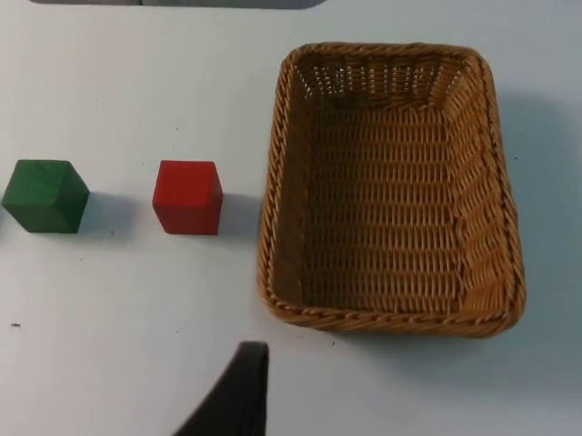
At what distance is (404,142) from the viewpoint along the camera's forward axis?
0.563 meters

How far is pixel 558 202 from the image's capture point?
0.522 meters

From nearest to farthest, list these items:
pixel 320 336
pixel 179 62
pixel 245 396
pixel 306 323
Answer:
pixel 245 396
pixel 306 323
pixel 320 336
pixel 179 62

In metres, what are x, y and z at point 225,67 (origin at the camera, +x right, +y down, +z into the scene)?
(-0.074, -0.190, 0.635)

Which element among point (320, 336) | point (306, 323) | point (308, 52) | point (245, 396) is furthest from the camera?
point (308, 52)

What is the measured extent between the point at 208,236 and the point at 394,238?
0.172 meters

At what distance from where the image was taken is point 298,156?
20.67 inches

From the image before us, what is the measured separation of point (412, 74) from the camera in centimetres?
56.1

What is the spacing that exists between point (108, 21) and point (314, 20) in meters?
0.251

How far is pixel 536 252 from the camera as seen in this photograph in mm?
496

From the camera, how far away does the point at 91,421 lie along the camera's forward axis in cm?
43.8

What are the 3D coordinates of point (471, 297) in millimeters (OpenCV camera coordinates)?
(150, 53, 462)

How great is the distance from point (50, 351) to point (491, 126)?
1.398 feet

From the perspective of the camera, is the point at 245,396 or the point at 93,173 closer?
the point at 245,396

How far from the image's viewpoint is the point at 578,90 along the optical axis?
59.3 centimetres

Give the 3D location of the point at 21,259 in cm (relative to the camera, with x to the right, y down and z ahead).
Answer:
(-24.8, 2.4, 51.7)

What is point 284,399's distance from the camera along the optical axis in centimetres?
44.0

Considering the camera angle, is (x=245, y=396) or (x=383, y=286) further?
(x=383, y=286)

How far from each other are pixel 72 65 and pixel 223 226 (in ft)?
0.960

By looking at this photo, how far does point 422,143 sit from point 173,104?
0.270 m

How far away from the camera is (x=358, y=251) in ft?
1.644

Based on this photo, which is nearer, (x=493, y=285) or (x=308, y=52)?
(x=493, y=285)

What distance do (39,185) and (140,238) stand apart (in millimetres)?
97
